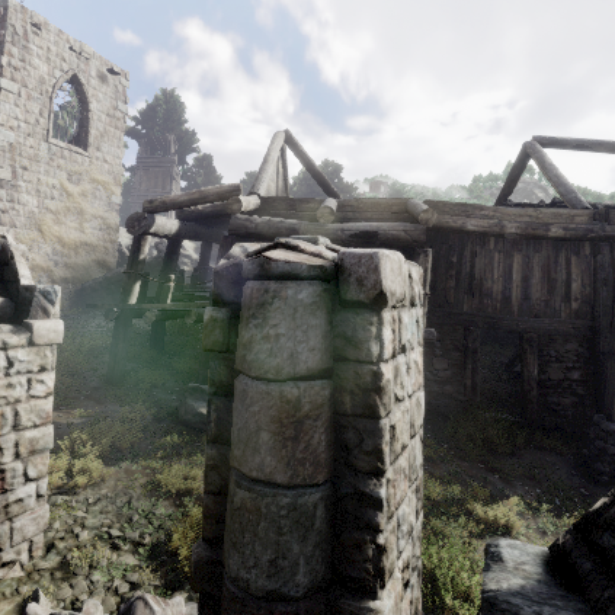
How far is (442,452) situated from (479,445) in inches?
41.2

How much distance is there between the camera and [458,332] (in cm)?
1275

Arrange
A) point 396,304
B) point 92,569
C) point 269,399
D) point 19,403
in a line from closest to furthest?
point 269,399 → point 396,304 → point 19,403 → point 92,569

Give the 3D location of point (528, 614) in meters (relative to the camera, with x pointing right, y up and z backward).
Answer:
(1.18, -1.63, -2.84)

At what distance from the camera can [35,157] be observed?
1564 cm

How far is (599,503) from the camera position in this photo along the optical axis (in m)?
3.36

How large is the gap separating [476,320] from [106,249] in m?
14.8

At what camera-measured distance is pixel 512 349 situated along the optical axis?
68.0 ft

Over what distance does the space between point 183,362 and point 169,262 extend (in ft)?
9.72

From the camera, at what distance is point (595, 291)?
12402 mm

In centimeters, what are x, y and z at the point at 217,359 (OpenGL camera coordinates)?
(-66, -36, -343)

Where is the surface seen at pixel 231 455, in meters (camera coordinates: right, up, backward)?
(-0.49, -0.93, -3.10)

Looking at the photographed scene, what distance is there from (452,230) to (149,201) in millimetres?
7985

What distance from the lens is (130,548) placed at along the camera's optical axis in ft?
21.3

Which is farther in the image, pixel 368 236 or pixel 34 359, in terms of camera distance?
pixel 368 236

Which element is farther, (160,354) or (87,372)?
(160,354)

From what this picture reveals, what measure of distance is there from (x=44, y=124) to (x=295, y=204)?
34.4 feet

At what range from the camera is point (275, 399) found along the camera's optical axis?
9.51 feet

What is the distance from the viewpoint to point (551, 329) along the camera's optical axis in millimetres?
12528

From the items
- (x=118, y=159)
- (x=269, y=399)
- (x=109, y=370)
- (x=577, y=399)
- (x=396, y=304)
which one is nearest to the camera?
(x=269, y=399)

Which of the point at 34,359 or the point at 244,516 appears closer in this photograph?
the point at 244,516

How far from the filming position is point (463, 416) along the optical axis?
11.9m

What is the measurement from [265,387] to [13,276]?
4.98 metres
